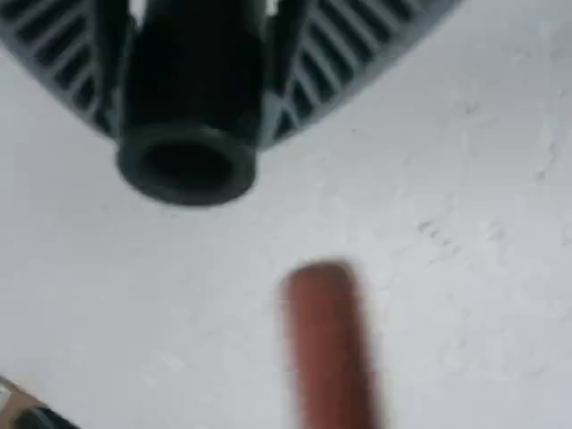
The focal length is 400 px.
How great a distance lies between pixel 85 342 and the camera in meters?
0.22

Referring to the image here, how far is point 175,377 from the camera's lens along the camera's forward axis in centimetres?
20.8

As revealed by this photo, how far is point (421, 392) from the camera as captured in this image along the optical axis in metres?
0.20

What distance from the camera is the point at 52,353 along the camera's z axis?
0.22 m

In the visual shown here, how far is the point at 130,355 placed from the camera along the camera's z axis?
215mm

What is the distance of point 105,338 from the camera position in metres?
0.22

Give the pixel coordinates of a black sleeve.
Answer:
[189,164]
